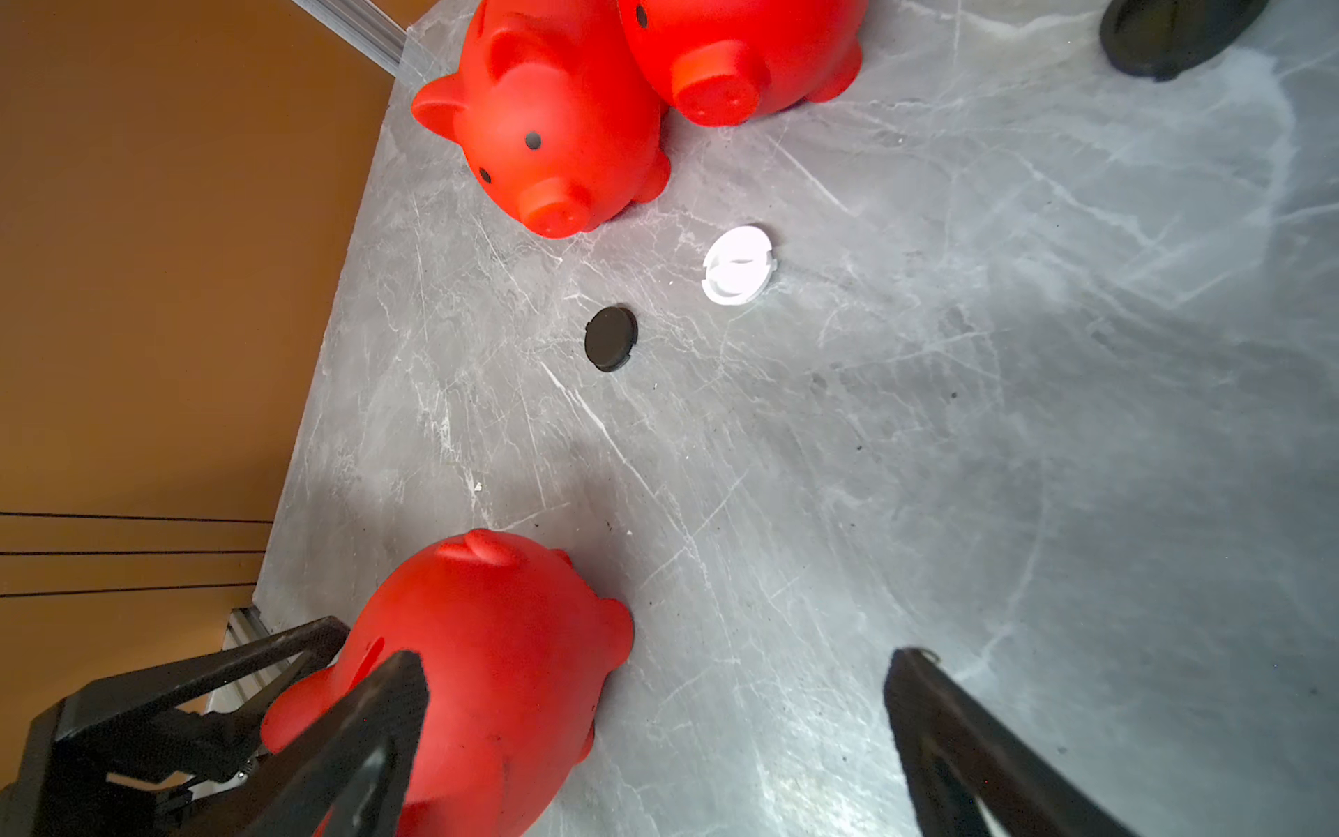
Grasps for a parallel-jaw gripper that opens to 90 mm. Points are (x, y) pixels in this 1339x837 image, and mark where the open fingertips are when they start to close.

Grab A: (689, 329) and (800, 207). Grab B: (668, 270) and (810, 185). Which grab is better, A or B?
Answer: A

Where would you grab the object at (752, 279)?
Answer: [[701, 319], [787, 219]]

